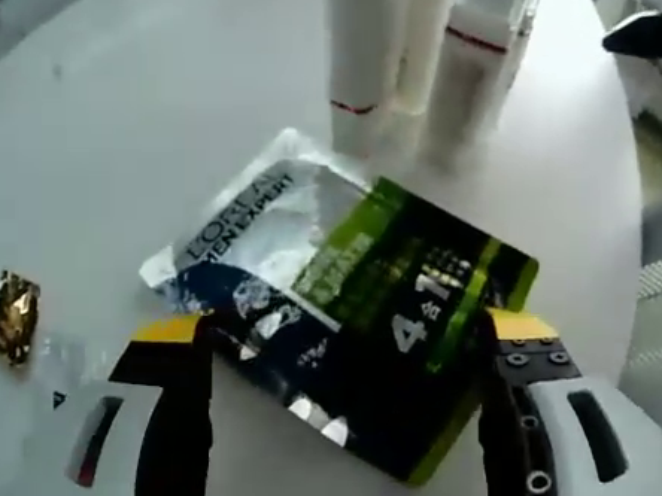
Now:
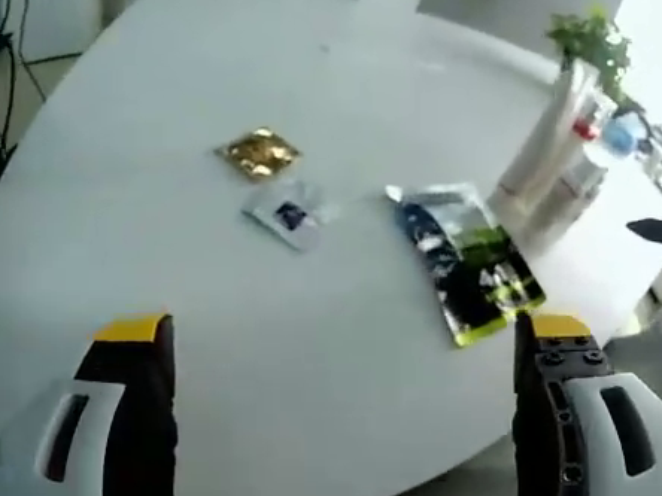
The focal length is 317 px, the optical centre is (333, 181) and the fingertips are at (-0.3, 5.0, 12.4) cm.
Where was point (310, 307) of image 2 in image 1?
out of view
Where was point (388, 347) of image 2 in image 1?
out of view
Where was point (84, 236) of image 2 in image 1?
out of view
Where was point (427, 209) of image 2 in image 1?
[227, 256]
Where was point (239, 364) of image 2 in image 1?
out of view
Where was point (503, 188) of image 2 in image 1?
[346, 109]
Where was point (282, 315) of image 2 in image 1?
out of view
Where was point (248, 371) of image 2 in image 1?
out of view
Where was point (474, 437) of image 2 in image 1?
out of view
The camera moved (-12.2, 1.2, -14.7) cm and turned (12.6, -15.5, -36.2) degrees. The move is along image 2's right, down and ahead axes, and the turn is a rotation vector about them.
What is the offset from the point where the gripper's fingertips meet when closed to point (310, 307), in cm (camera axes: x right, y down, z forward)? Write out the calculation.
In image 1: out of view, so can't triangulate
Estimated depth ≈ 19.9 cm
Right of the camera ≈ -1.5 cm
Down from the camera ≈ 8.4 cm
Offset = (right, down, depth) - fingertips = (-1.5, 8.4, 19.9) - (-0.3, 5.0, 12.4) = (-1.2, 3.4, 7.5) cm
Between the fingers? no
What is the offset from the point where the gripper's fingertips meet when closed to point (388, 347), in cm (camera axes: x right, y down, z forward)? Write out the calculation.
In image 1: out of view, so can't triangulate
Estimated depth ≈ 18.8 cm
Right of the camera ≈ 3.7 cm
Down from the camera ≈ 11.0 cm
Offset = (right, down, depth) - fingertips = (3.7, 11.0, 18.8) - (-0.3, 5.0, 12.4) = (4.0, 6.0, 6.4) cm
Between the fingers? no
